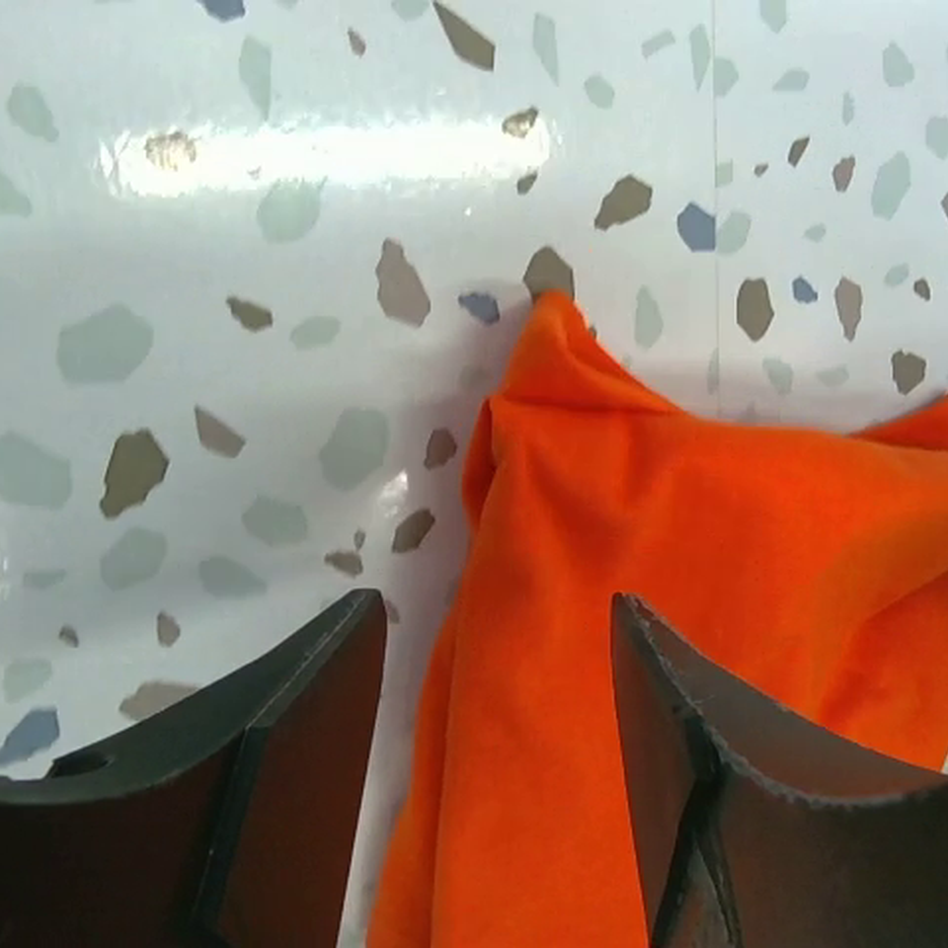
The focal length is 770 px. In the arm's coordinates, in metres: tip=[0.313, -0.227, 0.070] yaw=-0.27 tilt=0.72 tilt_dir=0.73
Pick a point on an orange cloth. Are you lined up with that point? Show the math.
Orange cloth: pixel (812, 557)
Where the gripper would land, going straight down: (404, 520)
Gap right in the picture ~ 0.098 m
Gap up in the picture ~ -0.010 m
Picture right, in the arm's axes = (cos(yaw), sin(yaw)) = (cos(-0.27), sin(-0.27)) = (0.964, -0.267)
Picture up, in the arm's axes = (-sin(yaw), cos(yaw)) = (0.267, 0.964)
Move = gap right * picture right + gap up * picture up = 0.098 * (0.964, -0.267) + (-0.010) * (0.267, 0.964) = (0.092, -0.036) m
Target = tip + move = (0.313, -0.227) + (0.092, -0.036) = (0.405, -0.263) m
Length of the move = sqrt(0.092**2 + (-0.036)**2) = 0.099 m
Lined up (within 0.02 m)? 0.099 >= 0.02, so no
